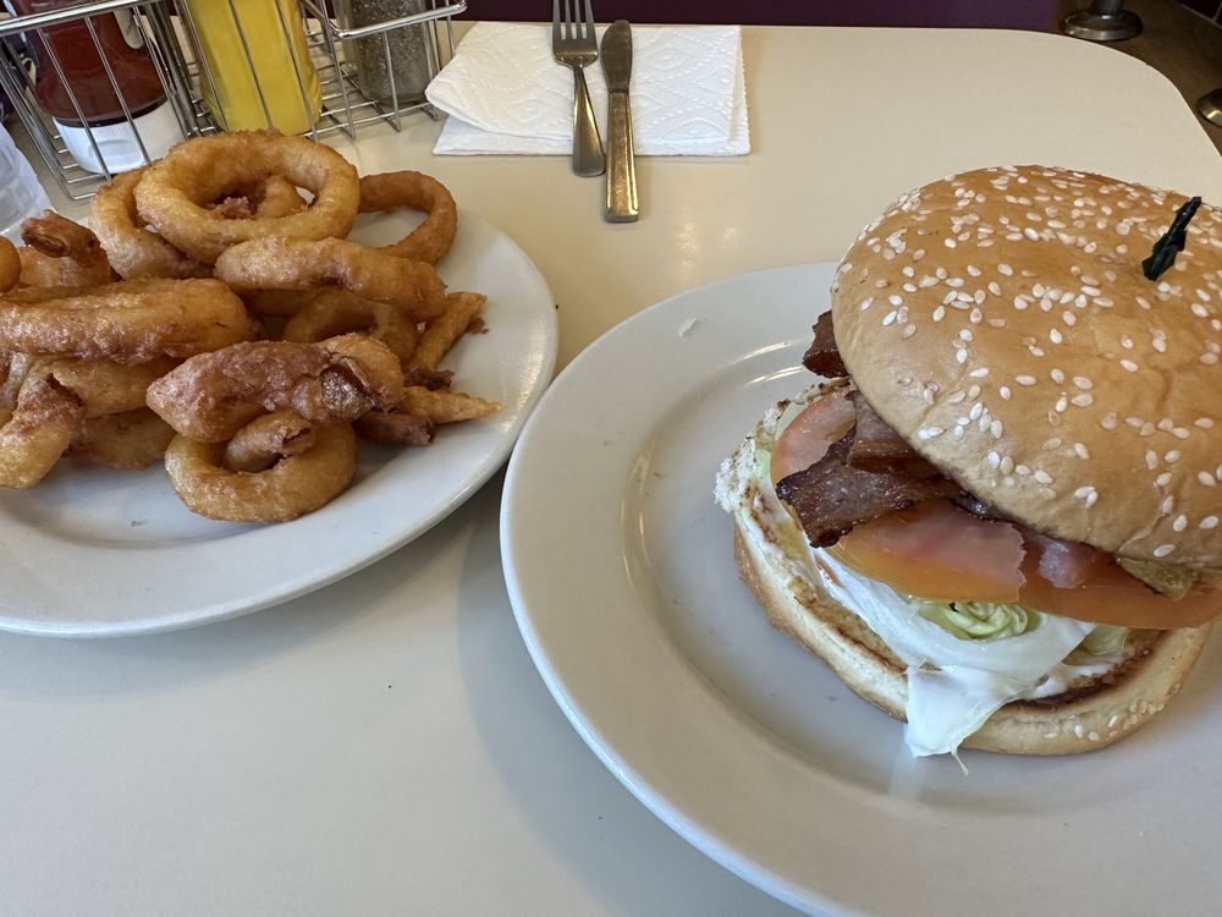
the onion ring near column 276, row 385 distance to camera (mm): 355
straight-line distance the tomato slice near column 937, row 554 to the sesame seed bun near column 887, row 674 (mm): 37
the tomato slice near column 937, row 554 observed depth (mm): 326
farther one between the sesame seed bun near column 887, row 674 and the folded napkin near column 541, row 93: folded napkin
